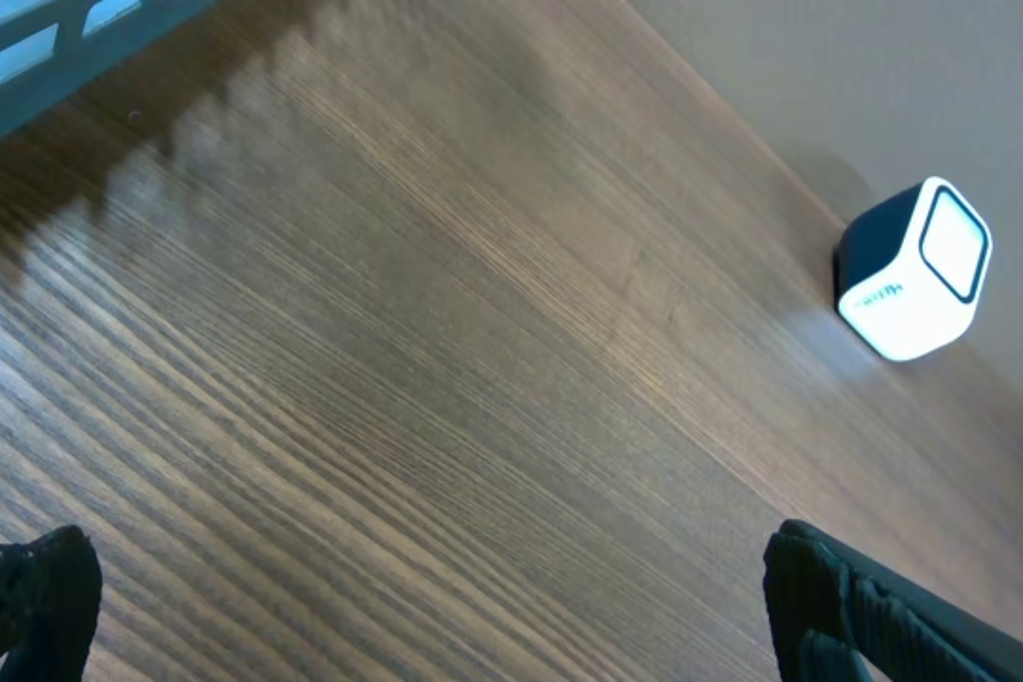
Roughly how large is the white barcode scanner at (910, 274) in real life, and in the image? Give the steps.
Actual size ≈ 13.6 cm
Endpoints: (856, 329), (975, 210)
Size in pixels = √((975 - 856)² + (329 - 210)²) = 168 px
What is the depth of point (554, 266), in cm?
32.1
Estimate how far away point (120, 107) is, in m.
0.223
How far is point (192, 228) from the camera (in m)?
0.219
